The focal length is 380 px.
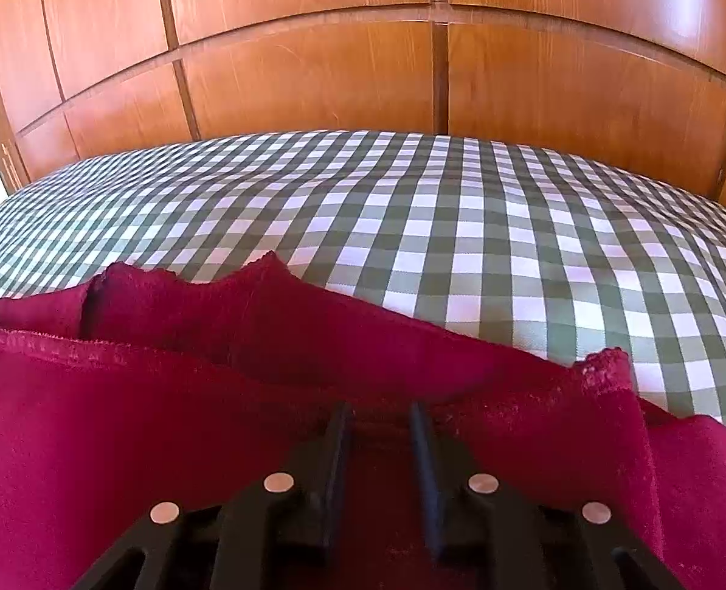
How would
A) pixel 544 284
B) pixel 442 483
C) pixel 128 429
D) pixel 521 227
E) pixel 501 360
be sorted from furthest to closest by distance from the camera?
pixel 521 227 > pixel 544 284 > pixel 501 360 > pixel 128 429 > pixel 442 483

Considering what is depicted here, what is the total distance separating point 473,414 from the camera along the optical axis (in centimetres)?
11.2

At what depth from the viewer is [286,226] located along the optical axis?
0.236 m

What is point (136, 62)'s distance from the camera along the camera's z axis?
0.436 m

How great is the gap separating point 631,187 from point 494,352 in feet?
0.936

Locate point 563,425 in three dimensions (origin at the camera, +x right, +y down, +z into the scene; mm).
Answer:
(64, 40, 101)

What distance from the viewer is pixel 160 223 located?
0.273 meters

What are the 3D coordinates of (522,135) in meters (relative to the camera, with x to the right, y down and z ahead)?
(0.197, -0.204, 0.411)

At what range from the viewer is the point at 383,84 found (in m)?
0.413

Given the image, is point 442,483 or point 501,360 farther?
point 501,360

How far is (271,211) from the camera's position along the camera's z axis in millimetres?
255

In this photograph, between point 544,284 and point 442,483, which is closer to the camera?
point 442,483

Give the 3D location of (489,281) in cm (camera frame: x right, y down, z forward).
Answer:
(6.2, -0.7, 17.6)

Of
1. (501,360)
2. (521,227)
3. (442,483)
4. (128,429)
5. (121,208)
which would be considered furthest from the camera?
(121,208)

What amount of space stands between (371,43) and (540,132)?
232 mm

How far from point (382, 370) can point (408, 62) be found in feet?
1.302

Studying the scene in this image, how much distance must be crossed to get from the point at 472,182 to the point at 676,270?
15.7 centimetres

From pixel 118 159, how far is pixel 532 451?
65.5 cm

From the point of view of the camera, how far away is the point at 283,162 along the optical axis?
349mm

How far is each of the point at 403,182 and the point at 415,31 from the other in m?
0.242

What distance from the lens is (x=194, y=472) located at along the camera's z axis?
96 mm

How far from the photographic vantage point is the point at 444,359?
136mm
